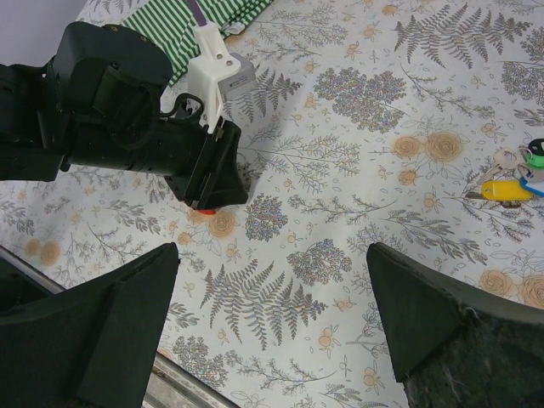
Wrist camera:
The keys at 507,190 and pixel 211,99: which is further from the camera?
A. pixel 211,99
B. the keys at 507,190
B

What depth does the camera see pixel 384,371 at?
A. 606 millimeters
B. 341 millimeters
B

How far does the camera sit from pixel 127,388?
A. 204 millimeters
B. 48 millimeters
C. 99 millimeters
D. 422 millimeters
C

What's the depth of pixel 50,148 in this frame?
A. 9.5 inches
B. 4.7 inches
A

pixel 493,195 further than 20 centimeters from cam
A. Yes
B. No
A

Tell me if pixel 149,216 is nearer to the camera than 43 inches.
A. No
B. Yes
B

